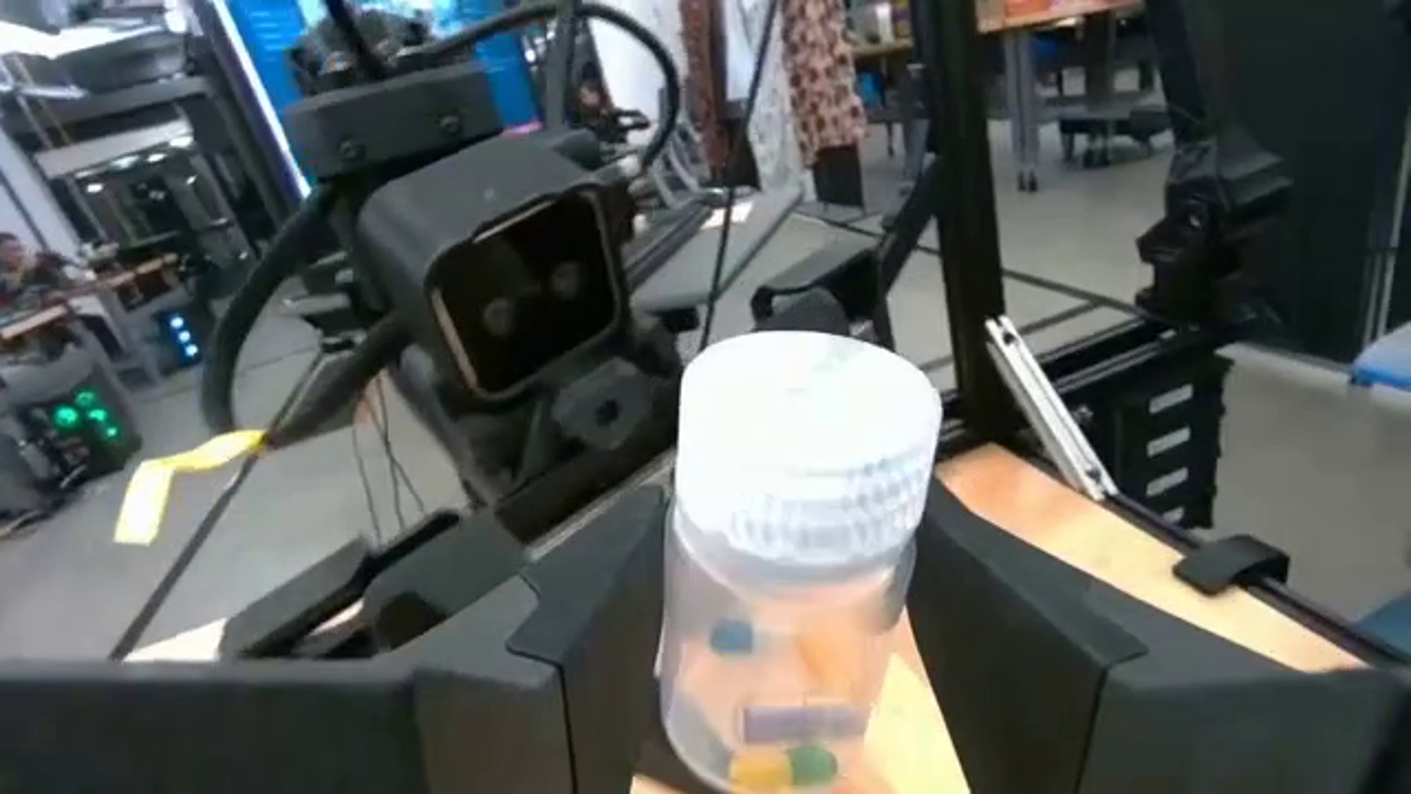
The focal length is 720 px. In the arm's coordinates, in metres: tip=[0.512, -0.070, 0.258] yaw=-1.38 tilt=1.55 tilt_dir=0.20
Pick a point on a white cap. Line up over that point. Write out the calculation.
White cap: pixel (810, 409)
Going straight down, the gripper lands at: (777, 528)
Error right in the picture ≈ 0.009 m
Error up in the picture ≈ -0.014 m (as if seen from straight overhead; perspective puts the point's pixel above the landing spot)
Picture right, in the arm's axes = (cos(yaw), sin(yaw)) = (cos(-1.38), sin(-1.38)) = (0.190, -0.982)
Picture up, in the arm's axes = (-sin(yaw), cos(yaw)) = (0.982, 0.190)
Move = error right × picture right + error up × picture up = 0.009 × (0.190, -0.982) + (-0.014) × (0.982, 0.190) = (-0.012, -0.011) m
Target = tip + move = (0.512, -0.070) + (-0.012, -0.011) = (0.500, -0.081) m
Length of the move = √((-0.012)² + (-0.011)²) = 0.016 m
Lined up before the move (within 0.02 m)? 0.016 < 0.02, so yes
